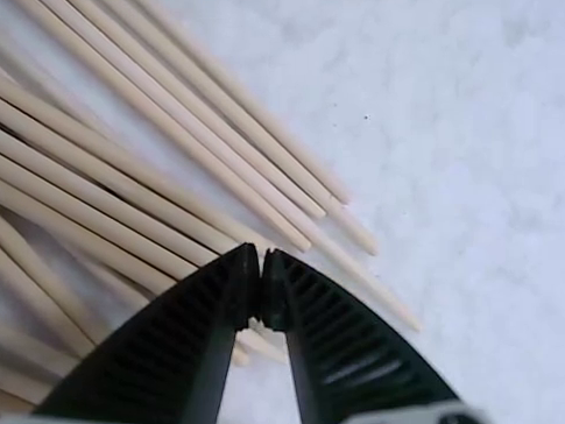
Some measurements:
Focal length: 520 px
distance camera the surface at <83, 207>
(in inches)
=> 6.0 inches
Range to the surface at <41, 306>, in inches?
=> 5.8 inches
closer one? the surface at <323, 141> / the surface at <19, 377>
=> The surface at <19, 377>
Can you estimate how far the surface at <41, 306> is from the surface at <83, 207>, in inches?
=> 1.2 inches
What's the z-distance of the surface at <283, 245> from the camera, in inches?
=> 6.7 inches
